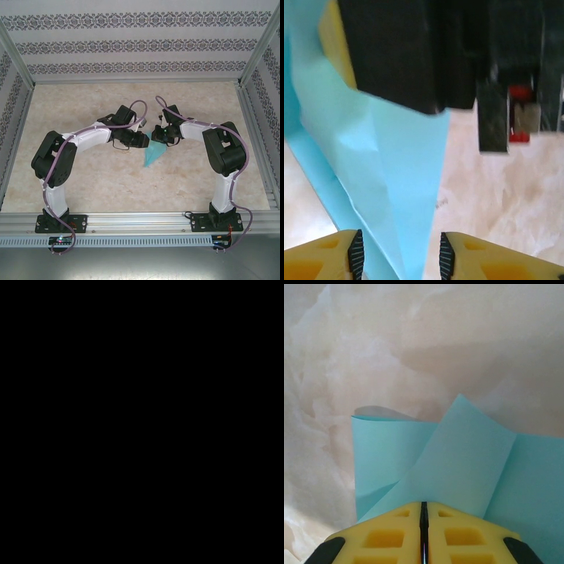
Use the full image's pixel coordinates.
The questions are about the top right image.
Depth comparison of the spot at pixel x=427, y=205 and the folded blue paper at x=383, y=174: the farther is the spot at pixel x=427, y=205.
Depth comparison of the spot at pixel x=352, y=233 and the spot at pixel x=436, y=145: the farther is the spot at pixel x=436, y=145.
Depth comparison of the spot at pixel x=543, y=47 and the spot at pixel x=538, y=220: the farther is the spot at pixel x=538, y=220.
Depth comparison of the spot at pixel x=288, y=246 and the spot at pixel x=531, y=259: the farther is the spot at pixel x=288, y=246.
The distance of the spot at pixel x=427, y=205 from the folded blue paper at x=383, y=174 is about 4 cm.
